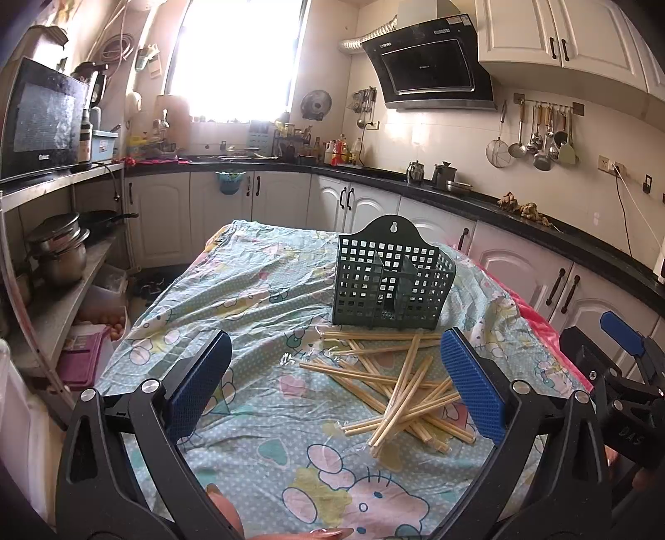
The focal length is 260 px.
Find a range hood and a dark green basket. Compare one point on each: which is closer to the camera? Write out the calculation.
Range hood: at (426, 64), depth ≈ 114.2 cm
Dark green basket: at (393, 280), depth ≈ 36.3 cm
Depths: 36.3 < 114.2
Closer to the camera: dark green basket
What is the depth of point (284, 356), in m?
0.306
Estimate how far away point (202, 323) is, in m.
0.335
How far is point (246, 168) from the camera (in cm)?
145.4
